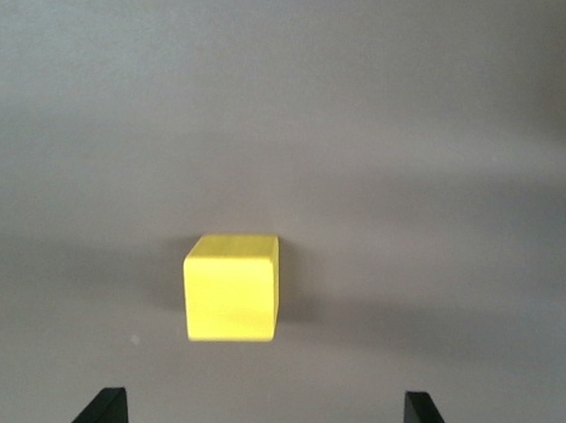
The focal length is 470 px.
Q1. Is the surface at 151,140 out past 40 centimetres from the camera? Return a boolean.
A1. false

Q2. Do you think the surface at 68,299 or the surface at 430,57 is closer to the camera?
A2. the surface at 430,57

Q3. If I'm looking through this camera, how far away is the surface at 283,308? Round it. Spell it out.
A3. thirty-one centimetres

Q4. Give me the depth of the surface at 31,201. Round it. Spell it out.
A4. thirty-one centimetres

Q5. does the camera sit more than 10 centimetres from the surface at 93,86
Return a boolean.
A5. true

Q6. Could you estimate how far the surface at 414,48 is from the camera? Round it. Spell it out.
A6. twenty-seven centimetres

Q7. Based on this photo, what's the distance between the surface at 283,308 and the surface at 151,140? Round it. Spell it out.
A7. fourteen centimetres

